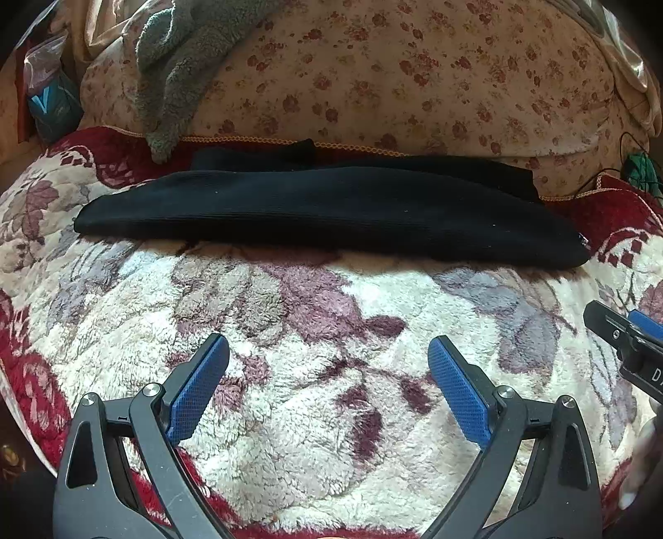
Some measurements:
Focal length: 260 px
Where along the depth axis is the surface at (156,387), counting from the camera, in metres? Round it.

0.07 m

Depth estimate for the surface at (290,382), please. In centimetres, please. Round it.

13 cm

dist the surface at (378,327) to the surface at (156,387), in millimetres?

124 mm

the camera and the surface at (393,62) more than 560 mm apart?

No

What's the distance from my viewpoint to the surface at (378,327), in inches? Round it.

6 in

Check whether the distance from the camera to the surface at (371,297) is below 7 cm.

No

